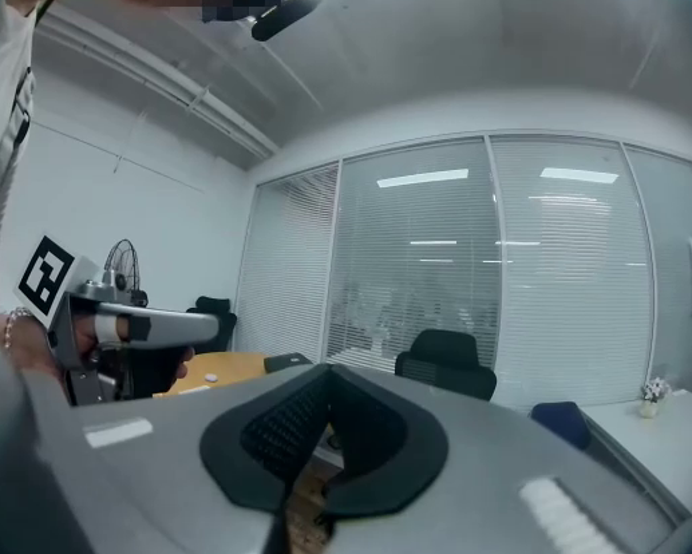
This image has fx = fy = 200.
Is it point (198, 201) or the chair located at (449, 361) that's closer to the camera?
the chair located at (449, 361)

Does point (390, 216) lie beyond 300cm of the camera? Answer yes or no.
no

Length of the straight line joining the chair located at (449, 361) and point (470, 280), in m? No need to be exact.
approximately 0.46m

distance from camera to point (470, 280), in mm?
approximately 1065mm

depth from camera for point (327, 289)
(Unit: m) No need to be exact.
approximately 1.46m

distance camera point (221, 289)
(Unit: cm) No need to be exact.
approximately 200cm

